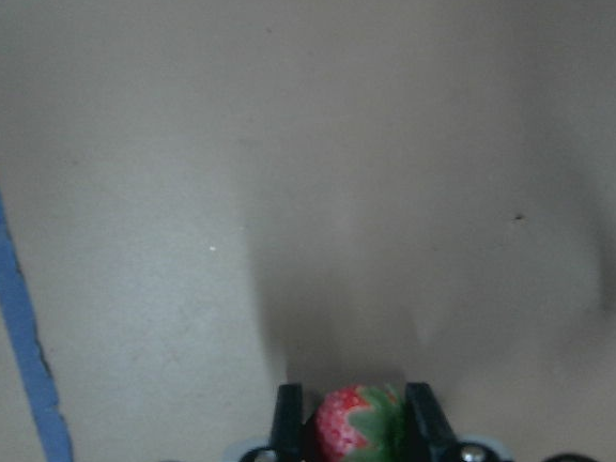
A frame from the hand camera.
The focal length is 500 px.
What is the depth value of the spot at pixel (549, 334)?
Depth: 15.1 cm.
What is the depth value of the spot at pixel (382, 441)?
Depth: 13.5 cm.
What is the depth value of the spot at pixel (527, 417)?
Depth: 15.7 cm.
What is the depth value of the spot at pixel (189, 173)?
Depth: 14.2 cm.
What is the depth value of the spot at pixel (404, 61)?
Depth: 13.5 cm.
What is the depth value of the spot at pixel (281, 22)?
Depth: 13.3 cm.
